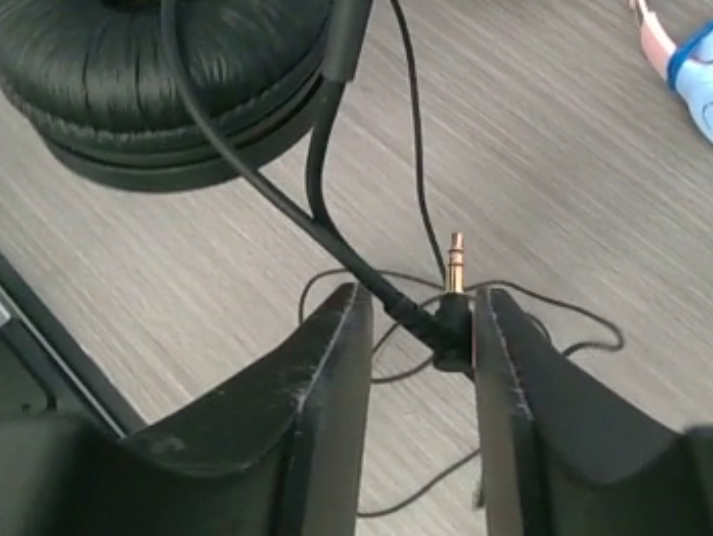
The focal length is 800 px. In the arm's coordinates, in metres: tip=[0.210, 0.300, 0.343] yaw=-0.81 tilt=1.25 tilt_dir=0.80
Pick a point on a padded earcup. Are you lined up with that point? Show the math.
Padded earcup: at (135, 25)
Where the gripper would land if lowered straight down: (508, 447)
Offset right in the picture ~ -0.049 m
Offset up in the picture ~ 0.046 m
Picture right, in the arm's axes = (cos(yaw), sin(yaw)) = (cos(-0.81), sin(-0.81)) = (0.689, -0.724)
Picture up, in the arm's axes = (-sin(yaw), cos(yaw)) = (0.724, 0.689)
Move = offset right * picture right + offset up * picture up = -0.049 * (0.689, -0.724) + 0.046 * (0.724, 0.689) = (0.000, 0.067) m
New position = tip + move = (0.210, 0.300) + (0.000, 0.067) = (0.210, 0.367) m
Length of the move = sqrt(0.000**2 + 0.067**2) = 0.067 m
Lined up (within 0.02 m)? 0.067 >= 0.02, so no
